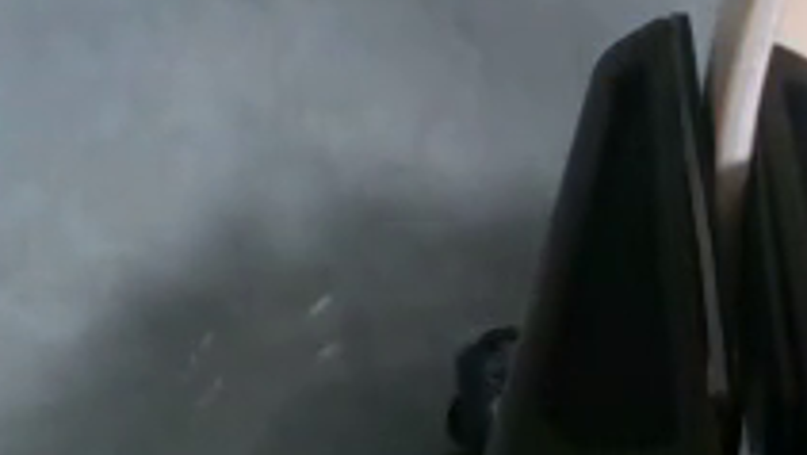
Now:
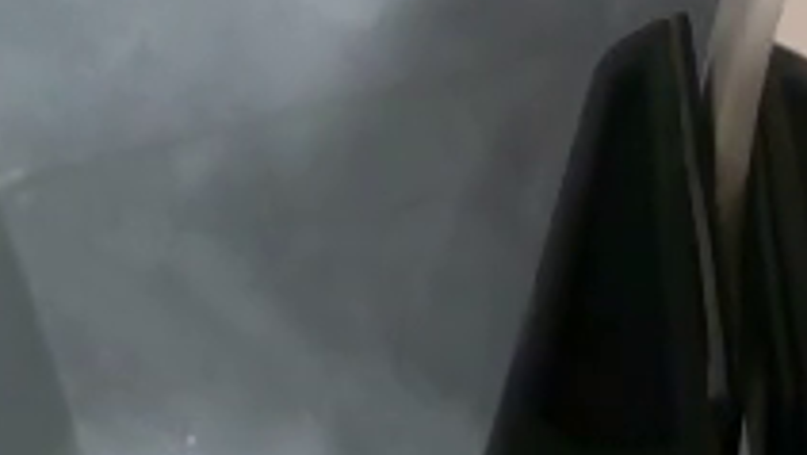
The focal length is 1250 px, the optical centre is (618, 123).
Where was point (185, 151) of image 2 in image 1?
out of view
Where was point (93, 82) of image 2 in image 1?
out of view
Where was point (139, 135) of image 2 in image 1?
out of view
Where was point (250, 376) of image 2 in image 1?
out of view
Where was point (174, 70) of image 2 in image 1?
out of view
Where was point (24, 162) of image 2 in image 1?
out of view
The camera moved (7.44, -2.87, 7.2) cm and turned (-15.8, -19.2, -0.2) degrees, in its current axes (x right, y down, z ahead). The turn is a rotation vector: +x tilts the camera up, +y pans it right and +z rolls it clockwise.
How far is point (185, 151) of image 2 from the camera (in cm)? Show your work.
Match in image 1: out of view, so can't triangulate
Depth: about 67.5 cm
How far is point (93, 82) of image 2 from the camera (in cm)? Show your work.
Match in image 1: out of view, so can't triangulate
Depth: about 66.2 cm
